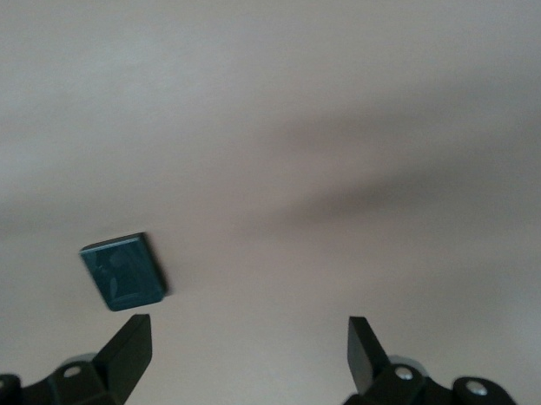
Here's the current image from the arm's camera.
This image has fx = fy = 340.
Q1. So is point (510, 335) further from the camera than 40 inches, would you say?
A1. No

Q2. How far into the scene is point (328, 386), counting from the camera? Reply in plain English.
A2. The depth at point (328, 386) is 17.5 inches.

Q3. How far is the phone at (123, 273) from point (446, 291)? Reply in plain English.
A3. The distance of the phone at (123, 273) from point (446, 291) is about 14.8 inches.

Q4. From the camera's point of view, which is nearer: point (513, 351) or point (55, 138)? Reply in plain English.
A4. Of point (513, 351) and point (55, 138), the lower depth value goes to point (55, 138).

